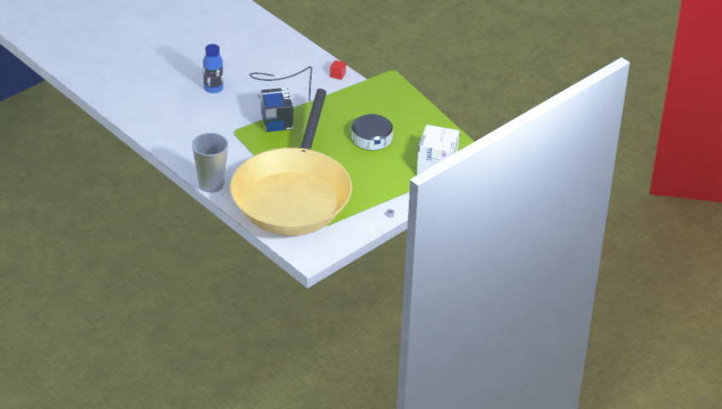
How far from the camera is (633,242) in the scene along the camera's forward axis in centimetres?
484.4

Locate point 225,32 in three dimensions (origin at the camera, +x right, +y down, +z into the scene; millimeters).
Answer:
(-301, -380, 4166)

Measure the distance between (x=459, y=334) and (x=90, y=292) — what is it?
1.44 meters

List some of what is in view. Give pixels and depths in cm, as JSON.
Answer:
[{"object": "cup", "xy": [210, 160], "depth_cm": 368.9}]

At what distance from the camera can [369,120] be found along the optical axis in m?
3.88

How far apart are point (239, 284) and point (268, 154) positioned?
95.7cm

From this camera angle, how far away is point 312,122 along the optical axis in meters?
3.84

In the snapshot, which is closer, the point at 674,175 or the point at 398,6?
the point at 674,175

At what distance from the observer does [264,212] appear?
370.5cm

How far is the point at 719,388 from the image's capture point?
4.46 meters

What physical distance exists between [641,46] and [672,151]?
2.269 ft

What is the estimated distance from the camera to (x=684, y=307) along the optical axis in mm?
4667

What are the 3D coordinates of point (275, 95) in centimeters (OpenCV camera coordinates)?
(-17.7, -22.7, 389.8)

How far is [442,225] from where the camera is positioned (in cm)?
325.2

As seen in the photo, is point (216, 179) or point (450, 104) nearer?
point (216, 179)

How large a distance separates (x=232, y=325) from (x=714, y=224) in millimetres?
1302

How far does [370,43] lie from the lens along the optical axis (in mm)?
5466

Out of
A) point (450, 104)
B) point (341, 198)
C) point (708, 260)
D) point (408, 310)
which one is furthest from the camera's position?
point (450, 104)
